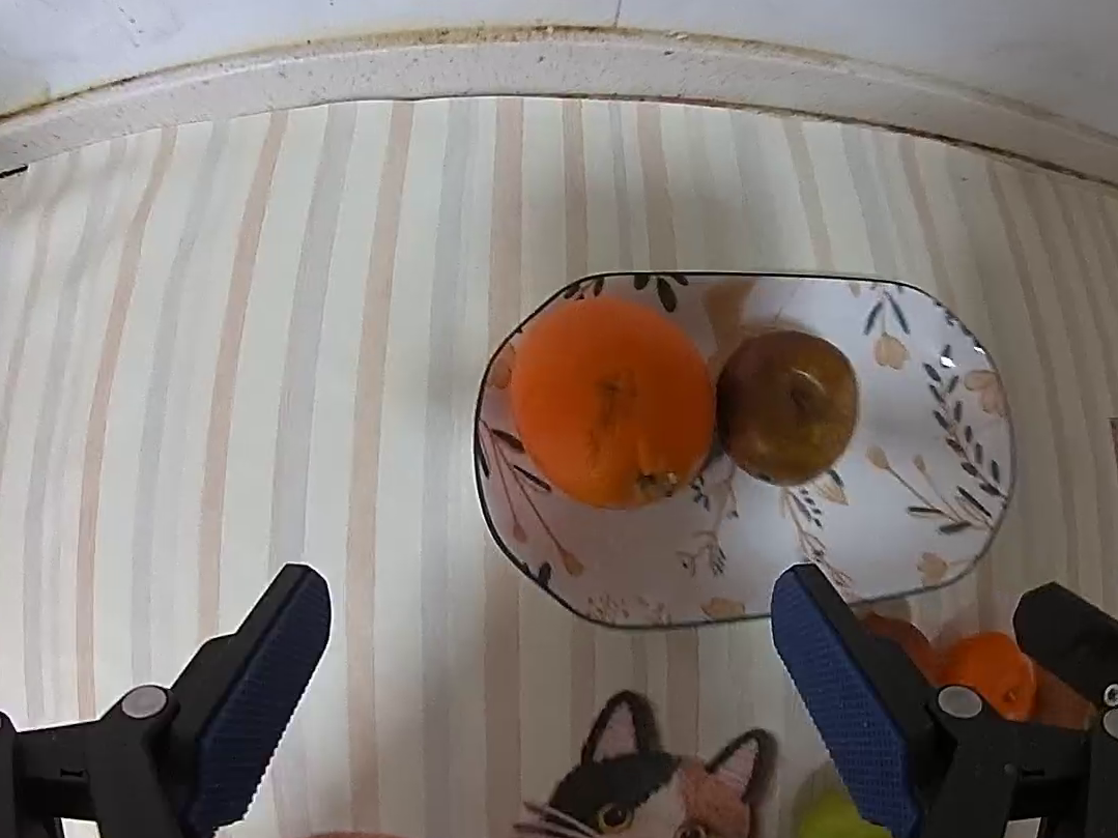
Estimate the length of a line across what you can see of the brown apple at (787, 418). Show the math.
Actual size: about 6.3 cm
Endpoints: (787, 329), (787, 486)
Size in the image = 486 - 329 = 157 px
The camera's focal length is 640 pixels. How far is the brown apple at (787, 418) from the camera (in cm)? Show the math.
Distance from the camera = focal length * actual size / size in the image = 640 * 6.3 / 157 = 25.7 cm
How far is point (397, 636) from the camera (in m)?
0.264
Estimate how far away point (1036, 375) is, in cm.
31.1
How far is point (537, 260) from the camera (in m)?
0.316
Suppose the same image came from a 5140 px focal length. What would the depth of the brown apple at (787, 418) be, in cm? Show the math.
Distance from the camera = focal length * actual size / size in the image = 5140 * 6.3 / 157 = 206.3 cm
